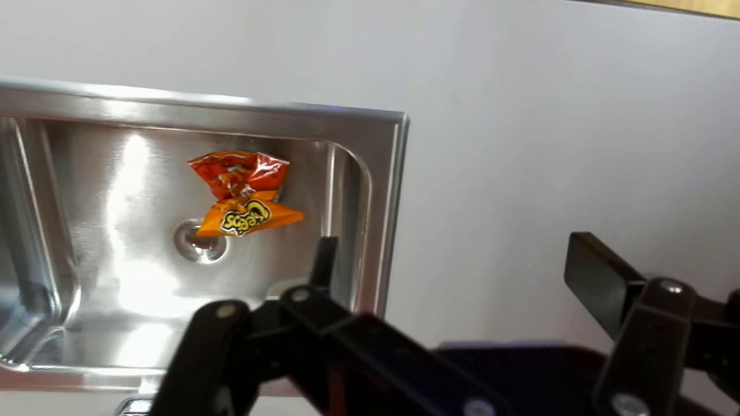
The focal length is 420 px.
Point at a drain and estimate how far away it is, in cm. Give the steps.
Location: (201, 249)
Edges: (176, 228), (219, 258)
Span in pixels = √((219 - 176)² + (258 - 228)²) = 52 px
Physical span ≈ 6.7 cm
Depth = focal length · physical span / span in pixels = 420 · 6.7 / 52 = 54.1 cm
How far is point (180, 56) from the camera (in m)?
0.38
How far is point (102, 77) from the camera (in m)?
0.38
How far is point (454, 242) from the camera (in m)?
0.46
